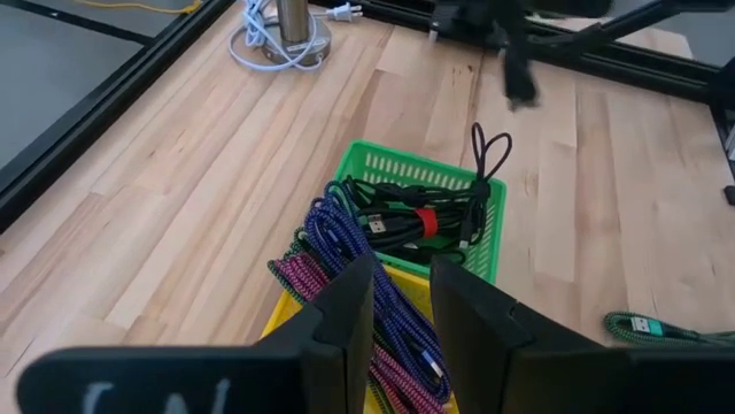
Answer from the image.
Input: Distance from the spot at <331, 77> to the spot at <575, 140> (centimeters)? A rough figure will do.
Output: 32 centimeters
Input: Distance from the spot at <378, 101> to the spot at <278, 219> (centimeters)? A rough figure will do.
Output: 21 centimeters
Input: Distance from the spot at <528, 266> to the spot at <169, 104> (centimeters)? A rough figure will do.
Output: 44 centimeters
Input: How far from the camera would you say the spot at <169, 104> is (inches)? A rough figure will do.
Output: 17 inches
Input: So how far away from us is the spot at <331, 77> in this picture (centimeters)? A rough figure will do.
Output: 49 centimeters
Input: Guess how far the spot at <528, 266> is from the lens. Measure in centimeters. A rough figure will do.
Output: 36 centimeters
